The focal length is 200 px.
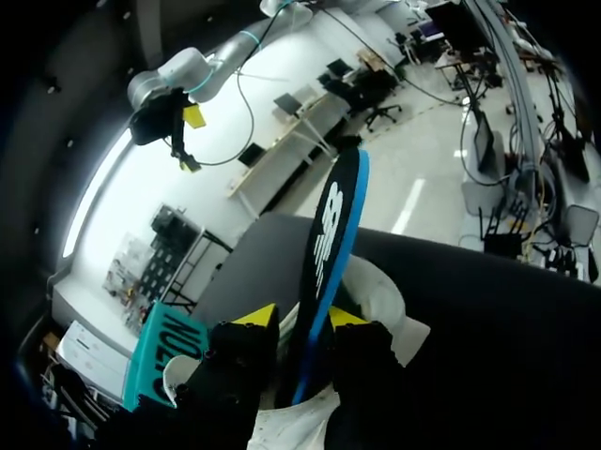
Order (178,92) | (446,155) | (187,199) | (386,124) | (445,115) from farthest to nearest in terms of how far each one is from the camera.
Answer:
(187,199)
(386,124)
(445,115)
(446,155)
(178,92)

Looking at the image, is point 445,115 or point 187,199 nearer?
point 445,115

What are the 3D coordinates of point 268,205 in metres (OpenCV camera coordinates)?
(-0.520, -0.387, 3.084)

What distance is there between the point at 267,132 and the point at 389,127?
1820mm

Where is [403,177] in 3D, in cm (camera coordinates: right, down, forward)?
(84.5, -43.6, 144.7)

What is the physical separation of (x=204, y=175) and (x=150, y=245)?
123.5 centimetres

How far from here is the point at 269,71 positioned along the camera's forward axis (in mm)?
2633

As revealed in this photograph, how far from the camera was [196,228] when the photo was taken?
2292mm

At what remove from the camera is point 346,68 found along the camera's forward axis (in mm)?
3101

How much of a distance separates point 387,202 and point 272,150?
157.8 cm

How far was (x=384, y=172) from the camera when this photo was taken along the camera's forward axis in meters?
1.677

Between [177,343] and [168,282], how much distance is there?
2.405 meters

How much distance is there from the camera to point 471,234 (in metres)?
0.673

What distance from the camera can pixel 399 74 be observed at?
2912 millimetres

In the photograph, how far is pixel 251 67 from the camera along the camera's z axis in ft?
8.127

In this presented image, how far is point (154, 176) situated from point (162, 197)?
1.114 feet

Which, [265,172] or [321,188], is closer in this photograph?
[321,188]

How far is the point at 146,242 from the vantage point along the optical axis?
223.7 cm

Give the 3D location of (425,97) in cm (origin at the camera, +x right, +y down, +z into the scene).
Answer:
(175.7, -186.7, 190.8)

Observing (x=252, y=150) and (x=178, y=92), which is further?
(x=252, y=150)

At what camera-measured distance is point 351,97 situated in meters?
2.278

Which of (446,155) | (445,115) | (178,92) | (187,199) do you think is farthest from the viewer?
(187,199)

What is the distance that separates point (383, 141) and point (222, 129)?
2.252m
